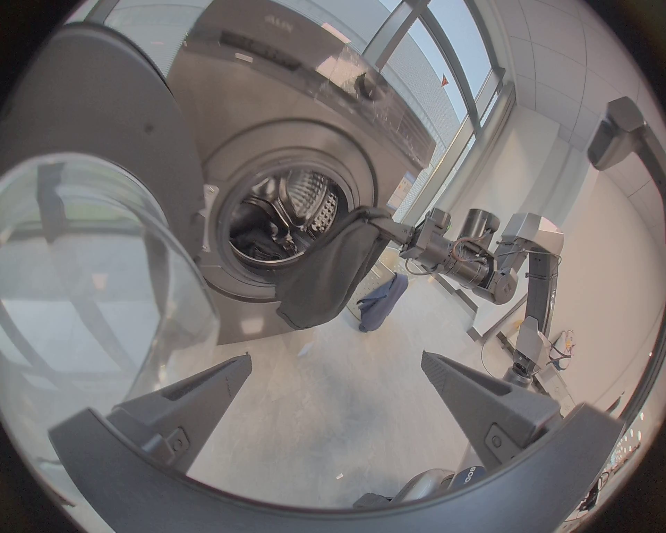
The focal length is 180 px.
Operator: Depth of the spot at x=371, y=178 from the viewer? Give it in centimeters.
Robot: ~39.7 cm
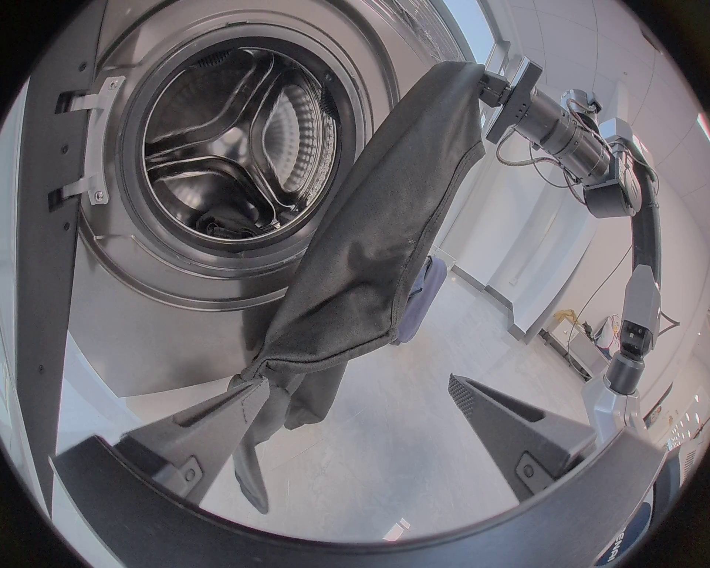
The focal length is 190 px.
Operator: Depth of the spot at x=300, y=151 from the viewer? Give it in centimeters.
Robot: ~47.1 cm
